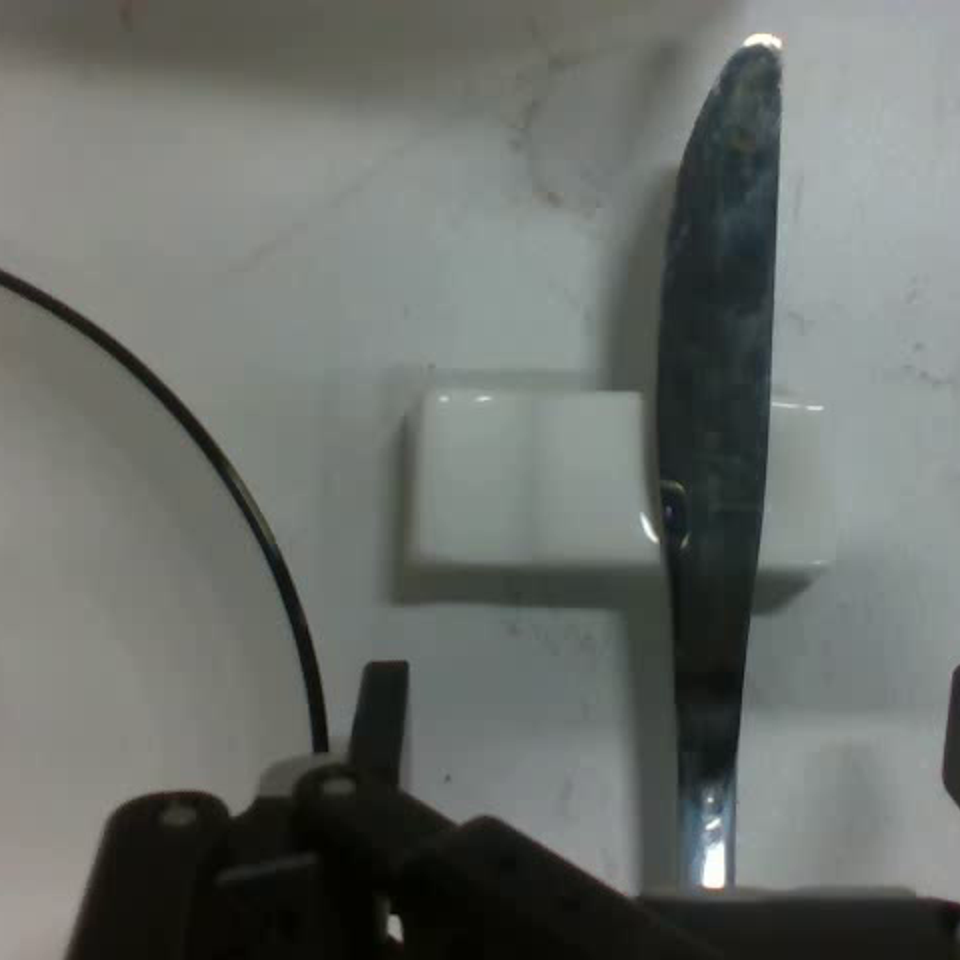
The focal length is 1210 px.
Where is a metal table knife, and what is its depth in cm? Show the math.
Pixel: (719, 259)
Endpoints: (659, 458), (765, 463)
Apparent size = √((765 - 659)² + (463 - 458)²) = 106 px
Real size ≈ 1.7 cm
Depth = focal length × real size / apparent size = 1210 × 1.7 / 106 = 19.4 cm
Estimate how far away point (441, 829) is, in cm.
11.7
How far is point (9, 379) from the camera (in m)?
0.216
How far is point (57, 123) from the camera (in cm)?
22.5
